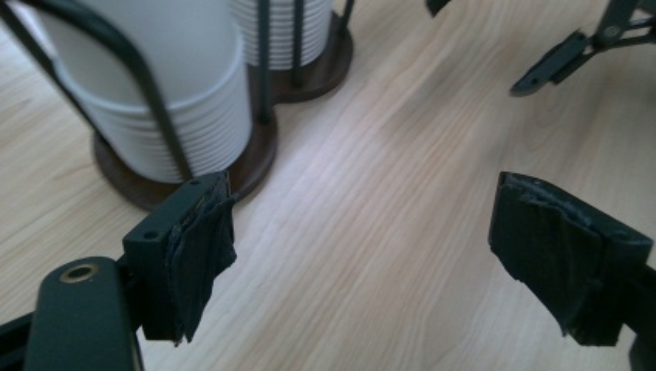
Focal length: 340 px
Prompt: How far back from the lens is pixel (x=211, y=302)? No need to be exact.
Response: 173 mm

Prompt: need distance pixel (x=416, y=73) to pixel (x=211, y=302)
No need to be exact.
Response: 221 mm

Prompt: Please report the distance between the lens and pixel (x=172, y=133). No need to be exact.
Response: 124 mm

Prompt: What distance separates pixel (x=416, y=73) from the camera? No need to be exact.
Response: 268 mm

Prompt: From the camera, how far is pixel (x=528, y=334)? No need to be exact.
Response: 189 mm

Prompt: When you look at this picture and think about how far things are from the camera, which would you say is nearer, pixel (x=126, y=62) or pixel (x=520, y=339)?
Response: Pixel (x=126, y=62)

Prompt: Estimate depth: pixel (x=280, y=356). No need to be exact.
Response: 166 mm

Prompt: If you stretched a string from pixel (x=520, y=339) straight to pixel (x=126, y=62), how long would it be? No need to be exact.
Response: 224 mm

